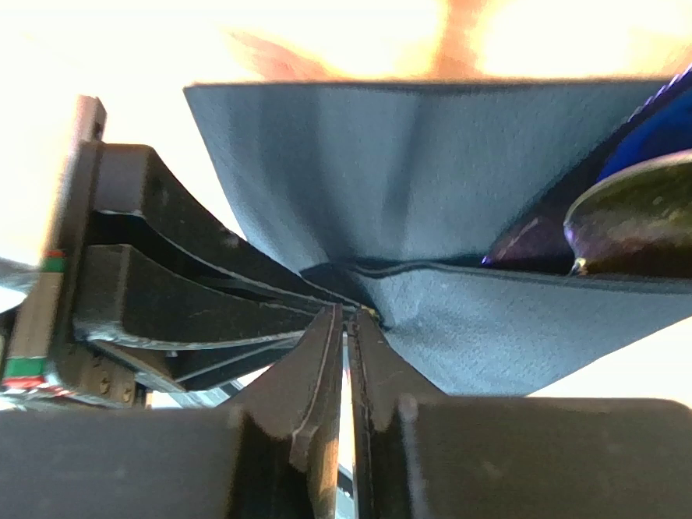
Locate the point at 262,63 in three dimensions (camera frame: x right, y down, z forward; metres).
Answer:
(-0.029, -0.067, 0.171)

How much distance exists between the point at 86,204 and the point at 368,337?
74mm

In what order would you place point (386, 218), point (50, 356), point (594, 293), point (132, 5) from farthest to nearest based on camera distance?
1. point (132, 5)
2. point (386, 218)
3. point (594, 293)
4. point (50, 356)

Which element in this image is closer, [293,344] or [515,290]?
[515,290]

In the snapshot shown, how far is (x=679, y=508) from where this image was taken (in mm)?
30

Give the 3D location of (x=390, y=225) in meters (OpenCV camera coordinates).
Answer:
(0.015, -0.012, 0.174)

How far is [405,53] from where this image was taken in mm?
134

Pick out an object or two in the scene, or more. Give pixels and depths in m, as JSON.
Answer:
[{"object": "utensils", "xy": [679, 221], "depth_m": 0.103}]

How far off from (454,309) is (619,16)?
0.10 m

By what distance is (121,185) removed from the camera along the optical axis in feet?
0.40

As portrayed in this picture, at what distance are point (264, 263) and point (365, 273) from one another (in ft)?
0.14

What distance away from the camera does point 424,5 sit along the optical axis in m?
0.12

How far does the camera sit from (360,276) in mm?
194

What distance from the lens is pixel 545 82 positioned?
0.12 metres

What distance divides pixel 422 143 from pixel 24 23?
251 millimetres

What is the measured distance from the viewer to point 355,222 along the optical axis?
0.608 ft

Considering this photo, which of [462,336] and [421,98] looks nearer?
[421,98]

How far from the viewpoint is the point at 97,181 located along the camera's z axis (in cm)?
12.2
